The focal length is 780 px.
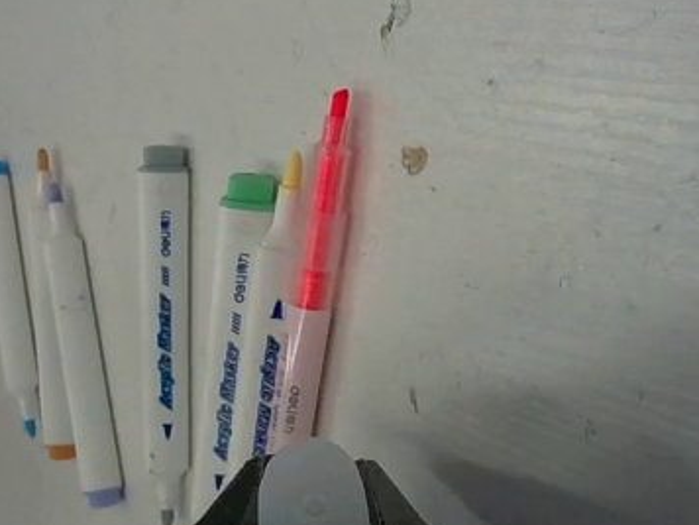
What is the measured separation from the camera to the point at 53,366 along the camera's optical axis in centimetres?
27.4

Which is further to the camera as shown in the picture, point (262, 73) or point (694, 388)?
point (262, 73)

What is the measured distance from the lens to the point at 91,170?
25.5 cm

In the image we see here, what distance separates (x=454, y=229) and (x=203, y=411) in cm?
10.3

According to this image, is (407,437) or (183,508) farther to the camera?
(183,508)

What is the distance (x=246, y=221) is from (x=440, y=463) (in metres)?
0.071

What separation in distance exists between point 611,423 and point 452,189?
51 mm

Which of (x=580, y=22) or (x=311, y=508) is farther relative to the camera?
(x=580, y=22)

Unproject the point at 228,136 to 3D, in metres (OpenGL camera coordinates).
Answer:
(-0.030, 0.031, -0.197)

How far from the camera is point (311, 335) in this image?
0.171m

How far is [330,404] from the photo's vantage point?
0.175 metres

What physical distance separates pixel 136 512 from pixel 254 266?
0.394 feet

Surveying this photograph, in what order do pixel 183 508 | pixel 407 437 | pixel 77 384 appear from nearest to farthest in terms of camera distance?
pixel 407 437
pixel 183 508
pixel 77 384

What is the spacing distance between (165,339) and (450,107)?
4.31 inches

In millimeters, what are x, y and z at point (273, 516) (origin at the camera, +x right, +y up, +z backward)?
(-11, -35, -104)

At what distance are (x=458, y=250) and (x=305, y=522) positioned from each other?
62mm

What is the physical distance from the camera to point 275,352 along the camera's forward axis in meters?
0.177

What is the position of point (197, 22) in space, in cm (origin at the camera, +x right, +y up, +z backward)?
(-3.9, 6.1, -20.2)

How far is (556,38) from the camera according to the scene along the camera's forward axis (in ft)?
0.422

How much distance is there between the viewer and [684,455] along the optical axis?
0.380ft

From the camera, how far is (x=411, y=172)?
0.153 m

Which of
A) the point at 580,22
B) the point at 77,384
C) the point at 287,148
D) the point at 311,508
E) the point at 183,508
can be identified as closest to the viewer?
the point at 311,508

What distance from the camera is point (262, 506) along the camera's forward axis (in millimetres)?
107
